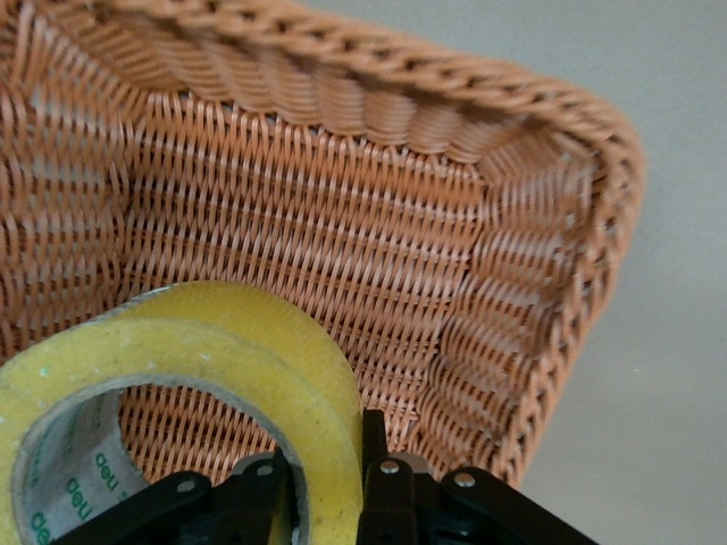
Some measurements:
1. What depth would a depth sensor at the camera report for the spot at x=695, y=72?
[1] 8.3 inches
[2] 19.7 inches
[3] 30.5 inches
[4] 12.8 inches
[1]
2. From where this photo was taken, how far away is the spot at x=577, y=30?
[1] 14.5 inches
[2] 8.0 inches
[2]
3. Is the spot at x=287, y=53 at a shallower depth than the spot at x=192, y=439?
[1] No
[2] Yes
[2]
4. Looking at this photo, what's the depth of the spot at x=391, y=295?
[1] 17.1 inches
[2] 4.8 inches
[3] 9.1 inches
[3]
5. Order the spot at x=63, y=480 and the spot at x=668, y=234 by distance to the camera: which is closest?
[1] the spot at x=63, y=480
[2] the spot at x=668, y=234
[1]
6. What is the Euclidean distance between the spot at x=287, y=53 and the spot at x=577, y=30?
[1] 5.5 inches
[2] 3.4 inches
[1]
